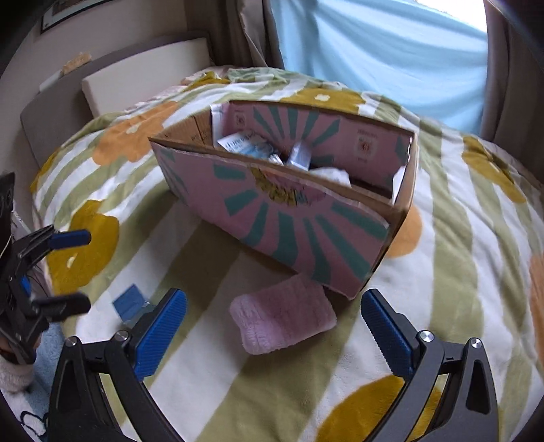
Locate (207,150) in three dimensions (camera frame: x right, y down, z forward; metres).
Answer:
(-0.056, -0.071, 0.165)

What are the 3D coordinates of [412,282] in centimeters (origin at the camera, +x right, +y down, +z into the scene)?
(13.7, 4.9, 16.6)

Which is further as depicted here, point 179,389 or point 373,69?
point 373,69

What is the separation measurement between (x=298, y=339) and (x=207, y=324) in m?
0.094

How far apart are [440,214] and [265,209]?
241 millimetres

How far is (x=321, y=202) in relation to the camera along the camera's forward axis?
126 mm

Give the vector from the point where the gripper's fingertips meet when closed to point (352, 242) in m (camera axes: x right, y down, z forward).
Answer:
(0.052, -0.030, 0.002)

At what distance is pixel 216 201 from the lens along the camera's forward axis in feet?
0.693

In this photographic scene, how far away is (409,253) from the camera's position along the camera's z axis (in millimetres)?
190

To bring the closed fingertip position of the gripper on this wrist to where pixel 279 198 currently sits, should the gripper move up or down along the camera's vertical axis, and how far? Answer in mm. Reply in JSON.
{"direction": "up", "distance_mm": 61}

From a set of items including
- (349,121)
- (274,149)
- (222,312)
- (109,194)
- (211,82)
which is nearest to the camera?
(222,312)

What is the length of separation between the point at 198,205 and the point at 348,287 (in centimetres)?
19.7

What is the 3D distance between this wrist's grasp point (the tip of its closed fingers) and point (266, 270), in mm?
83

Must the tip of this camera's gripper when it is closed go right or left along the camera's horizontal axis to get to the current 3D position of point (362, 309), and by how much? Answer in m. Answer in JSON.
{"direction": "right", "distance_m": 0.051}

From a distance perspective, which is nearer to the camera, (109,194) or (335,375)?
(335,375)

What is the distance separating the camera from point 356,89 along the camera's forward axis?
79.5 centimetres

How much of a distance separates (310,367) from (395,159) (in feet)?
0.803

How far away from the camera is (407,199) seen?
102mm

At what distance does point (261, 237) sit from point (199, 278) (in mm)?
86

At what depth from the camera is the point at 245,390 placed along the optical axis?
13.7cm

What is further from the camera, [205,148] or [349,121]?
[349,121]

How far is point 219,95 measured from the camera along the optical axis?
499mm

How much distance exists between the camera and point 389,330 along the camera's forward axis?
7.5 cm

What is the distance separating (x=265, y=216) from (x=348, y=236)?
72 mm

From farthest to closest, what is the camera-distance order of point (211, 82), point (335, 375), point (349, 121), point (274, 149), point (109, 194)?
point (211, 82) > point (109, 194) > point (274, 149) > point (349, 121) > point (335, 375)

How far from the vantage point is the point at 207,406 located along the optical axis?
12.6 centimetres

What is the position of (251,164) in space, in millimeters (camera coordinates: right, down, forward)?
(-15, -48, 142)
